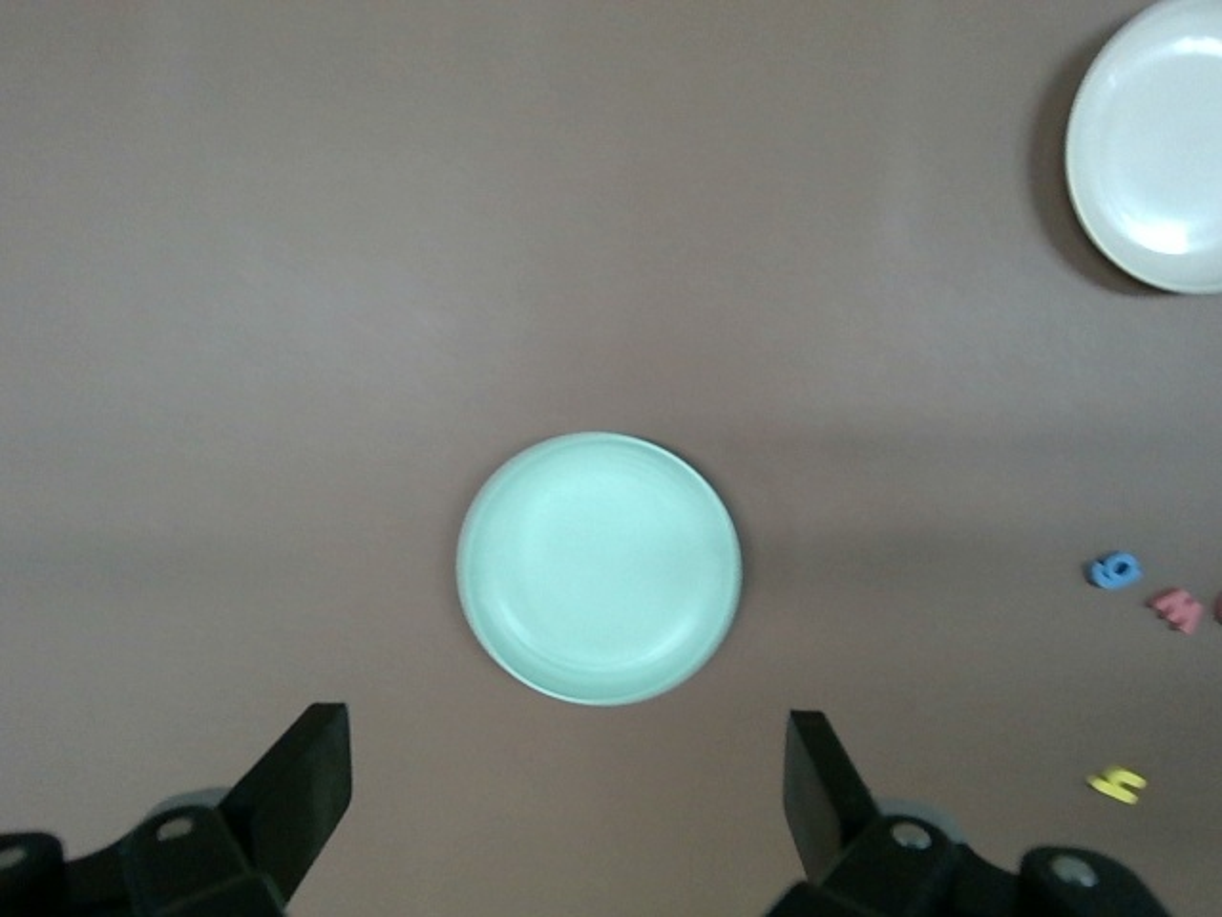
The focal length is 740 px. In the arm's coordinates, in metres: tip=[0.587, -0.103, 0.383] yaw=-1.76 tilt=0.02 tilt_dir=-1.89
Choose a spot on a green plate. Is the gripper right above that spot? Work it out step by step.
Green plate: at (598, 568)
Where the gripper would land: (594, 504)
Error right in the image: about 0.002 m
Error up in the image: about -0.048 m
Image right, in the arm's axes = (cos(yaw), sin(yaw)) = (cos(-1.76), sin(-1.76)) = (-0.188, -0.982)
Image up, in the arm's axes = (-sin(yaw), cos(yaw)) = (0.982, -0.188)
Move = error right * image right + error up * image up = 0.002 * (-0.188, -0.982) + (-0.048) * (0.982, -0.188) = (-0.048, 0.007) m
Goal = tip + move = (0.587, -0.103) + (-0.048, 0.007) = (0.539, -0.096) m
Distance to move = sqrt((-0.048)^2 + 0.007^2) = 0.049 m
Lined up (within 0.02 m)? 0.049 >= 0.02, so no
